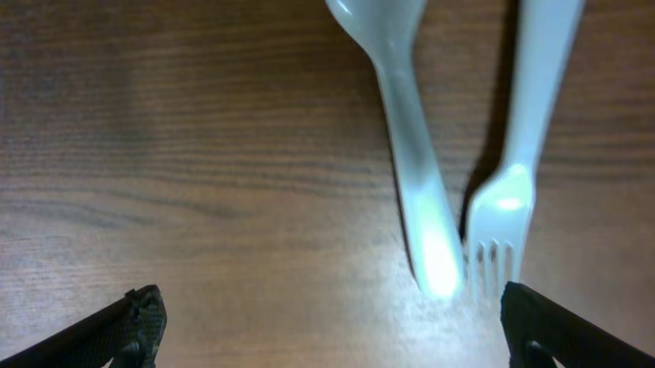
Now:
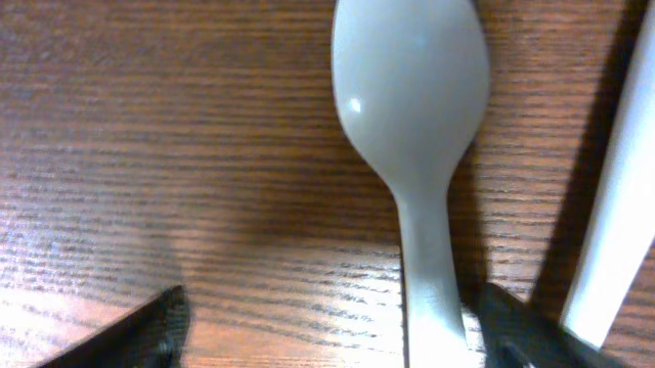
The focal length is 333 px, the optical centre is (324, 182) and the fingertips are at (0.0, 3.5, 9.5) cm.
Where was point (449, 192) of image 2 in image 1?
[412, 56]
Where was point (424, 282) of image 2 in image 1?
[404, 135]
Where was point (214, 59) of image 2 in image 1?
out of view
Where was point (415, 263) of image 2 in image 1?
[395, 117]
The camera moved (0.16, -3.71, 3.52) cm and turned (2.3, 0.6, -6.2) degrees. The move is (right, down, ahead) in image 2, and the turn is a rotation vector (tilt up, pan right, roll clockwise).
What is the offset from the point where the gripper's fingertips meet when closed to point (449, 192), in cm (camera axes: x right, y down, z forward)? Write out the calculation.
Match in image 1: (412, 56)
Lens distortion: small
Without the rotation = (412, 56) rotated by (-2.3, -0.6, 6.2) degrees = (419, 81)
Parallax in y = 81 - 192 = -111 px
Pixels from centre = 81 - 182 = -101 px
Depth = (focal length * move down - pixels from centre * move ahead) / parallax = (333 * (-3.71) - (-101) * 3.52) / (-111) = (-1235.43 - (-355.52)) / (-111) = -879.91 / (-111) = 7.9 cm
Right of the camera = (x - centre x) * depth / focal length = (449 - 324) * 7.9 / 333 = 3.0 cm
Down from the camera = (y - centre y) * depth / focal length = (192 - 182) * 7.9 / 333 = 0.2 cm
From the fingertips = (right, down, depth) - fingertips = (3.0, 0.2, 7.9) - (0.0, 3.5, 9.5) = (3.0, -3.3, -1.6) cm
Between the fingers? no
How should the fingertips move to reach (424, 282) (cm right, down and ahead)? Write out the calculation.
Match in image 1: (404, 135)
Lens distortion: small
Without the rotation = (404, 135) rotated by (-2.3, -0.6, 6.2) degrees = (404, 157)
Parallax in y = 157 - 282 = -125 px
Pixels from centre = 157 - 182 = -25 px
Depth = (focal length * move down - pixels from centre * move ahead) / parallax = (333 * (-3.71) - (-25) * 3.52) / (-125) = (-1235.43 - (-88)) / (-125) = -1147.43 / (-125) = 9.2 cm
Right of the camera = (x - centre x) * depth / focal length = (424 - 324) * 9.2 / 333 = 2.8 cm
Down from the camera = (y - centre y) * depth / focal length = (282 - 182) * 9.2 / 333 = 2.8 cm
From the fingertips = (right, down, depth) - fingertips = (2.8, 2.8, 9.2) - (0.0, 3.5, 9.5) = (2.8, -0.7, -0.3) cm
Between the fingers? maybe
